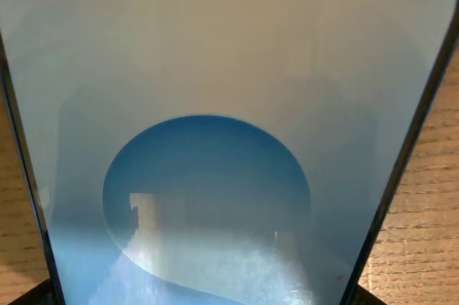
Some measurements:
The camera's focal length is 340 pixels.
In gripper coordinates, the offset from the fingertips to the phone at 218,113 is 0.2 in right, 2.2 in up and 0.2 in back.
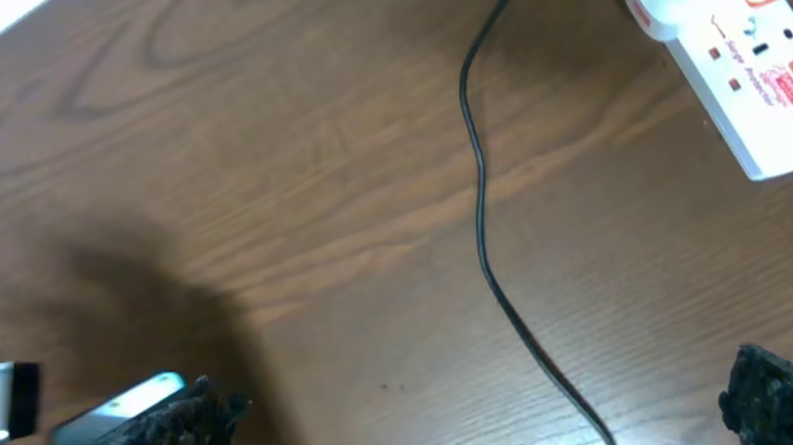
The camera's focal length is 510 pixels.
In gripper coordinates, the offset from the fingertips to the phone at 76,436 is 8.4 in left, 6.0 in down and 5.2 in forward.
